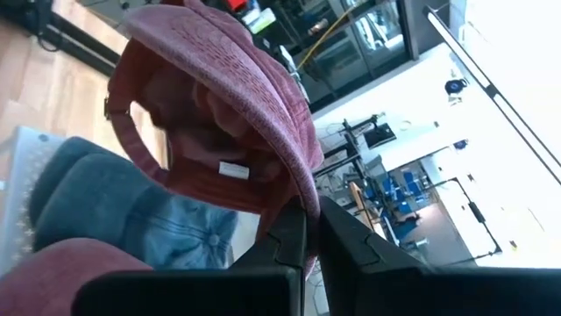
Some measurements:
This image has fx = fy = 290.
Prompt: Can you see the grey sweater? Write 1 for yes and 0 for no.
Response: 0

Prompt: Locate a blue hat and estimate the distance from the camera (centimetres). Answer "can't see it" if you can't see it.
Response: (x=123, y=215), 32.8 cm

